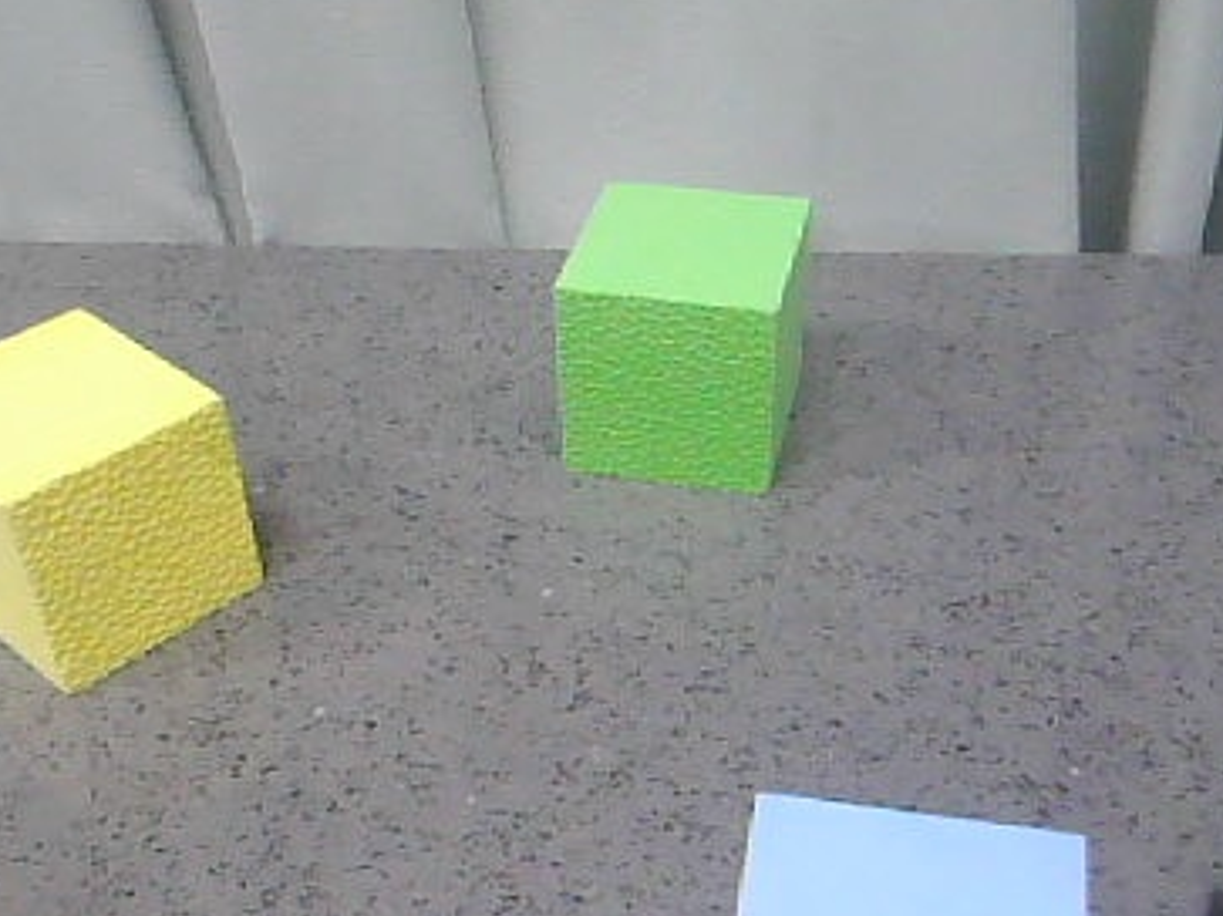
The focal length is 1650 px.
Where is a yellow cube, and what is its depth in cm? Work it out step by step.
Location: (69, 476)
Endpoints: (13, 339), (150, 647)
Size in pixels = sqrt((150 - 13)**2 + (647 - 339)**2) = 337 px
True size ~ 8.5 cm
Distance = focal length * true size / size in pixels = 1650 * 8.5 / 337 = 41.6 cm
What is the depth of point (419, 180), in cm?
56.0
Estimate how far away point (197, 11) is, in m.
0.52
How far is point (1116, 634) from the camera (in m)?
0.42
